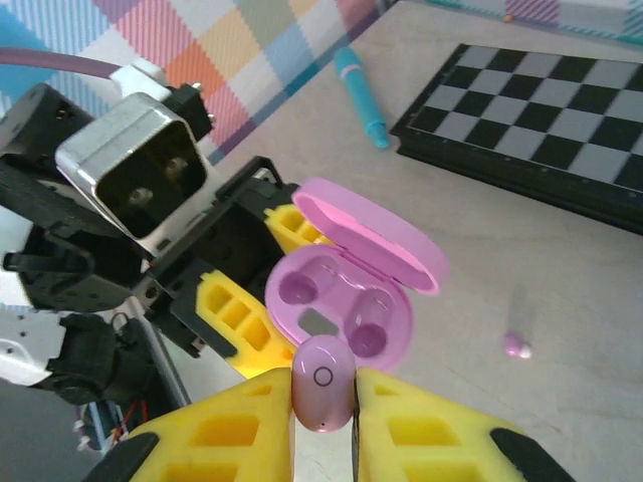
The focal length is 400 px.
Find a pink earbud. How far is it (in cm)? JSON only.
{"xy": [322, 388], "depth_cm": 8.7}
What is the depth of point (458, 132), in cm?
48.3
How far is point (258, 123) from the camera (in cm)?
79.1
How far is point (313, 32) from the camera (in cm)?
75.5
